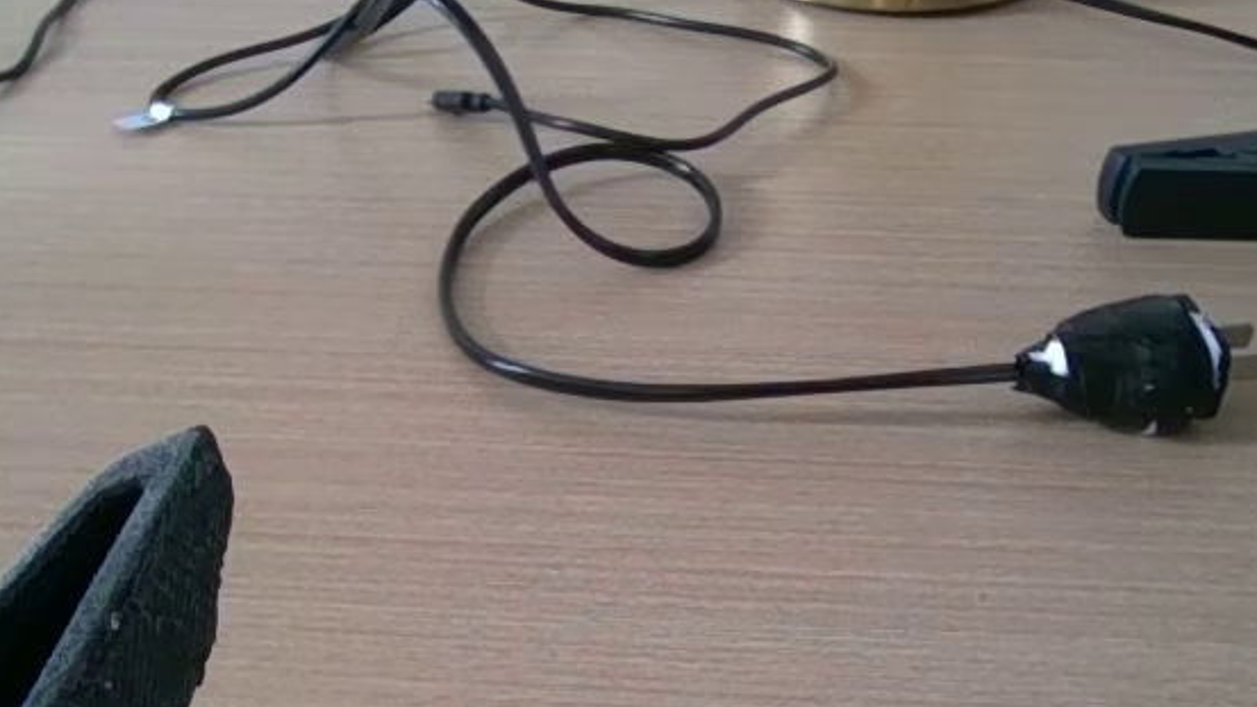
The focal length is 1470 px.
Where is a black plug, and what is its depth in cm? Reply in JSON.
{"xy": [1137, 364], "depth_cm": 30.3}
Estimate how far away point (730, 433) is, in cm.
31.9
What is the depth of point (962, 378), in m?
0.317
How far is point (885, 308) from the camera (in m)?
0.360
